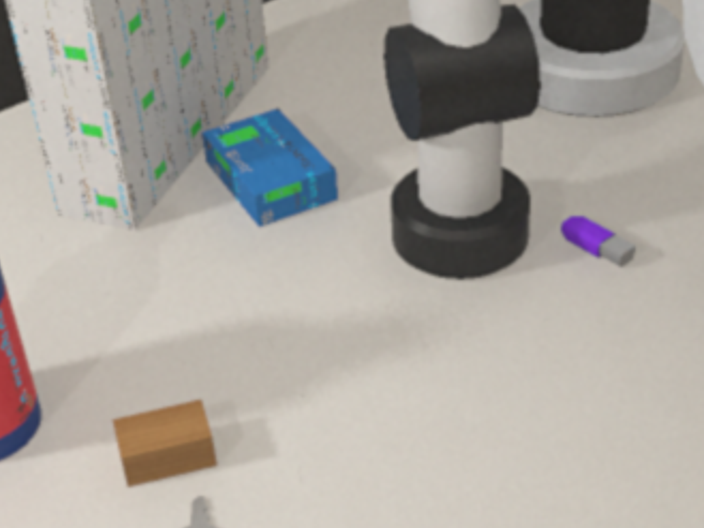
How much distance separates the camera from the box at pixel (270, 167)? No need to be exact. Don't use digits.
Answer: eight hundred twenty-five millimetres
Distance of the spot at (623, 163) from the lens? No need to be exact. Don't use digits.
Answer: eight hundred fifty-two millimetres
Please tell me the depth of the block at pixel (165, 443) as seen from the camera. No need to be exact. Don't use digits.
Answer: six hundred forty-seven millimetres
